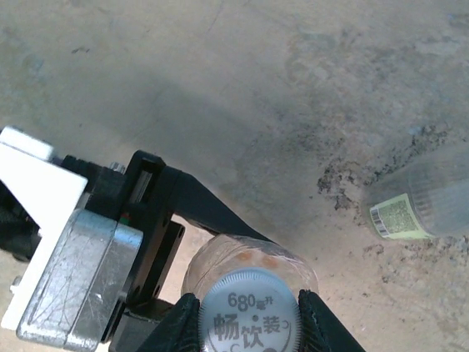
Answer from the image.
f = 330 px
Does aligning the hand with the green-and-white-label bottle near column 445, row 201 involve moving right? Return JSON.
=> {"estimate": true}
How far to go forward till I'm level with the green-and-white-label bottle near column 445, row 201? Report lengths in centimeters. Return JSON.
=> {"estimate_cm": 11}
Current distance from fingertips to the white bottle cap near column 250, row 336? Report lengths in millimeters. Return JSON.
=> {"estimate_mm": 8}
